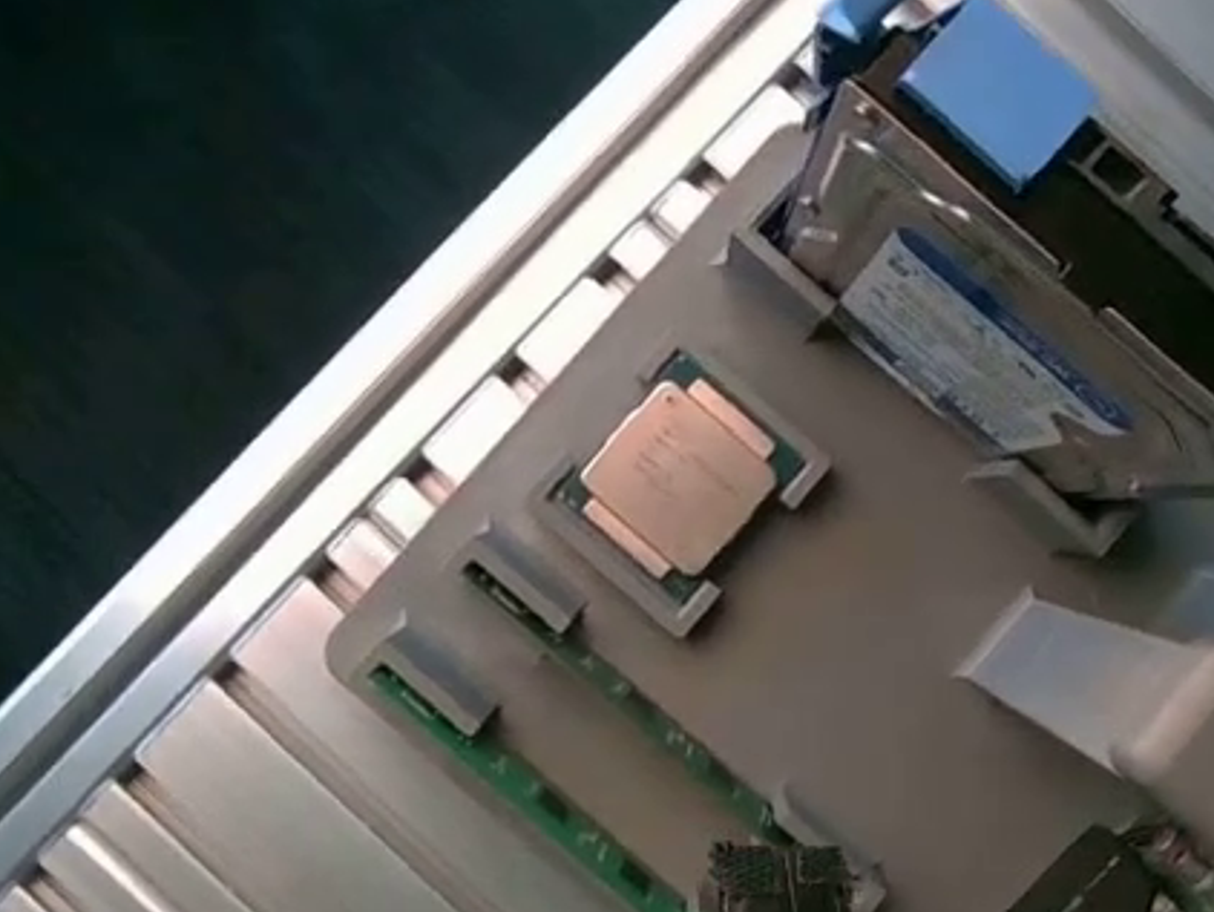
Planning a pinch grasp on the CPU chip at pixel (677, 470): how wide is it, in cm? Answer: The CPU chip at pixel (677, 470): about 4.9 cm.
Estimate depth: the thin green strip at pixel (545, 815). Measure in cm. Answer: 29.7 cm, roughly.
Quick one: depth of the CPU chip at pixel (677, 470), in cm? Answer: Close to 30.9 cm.
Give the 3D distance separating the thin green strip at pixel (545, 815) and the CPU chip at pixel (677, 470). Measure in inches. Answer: 3.8 in or so.
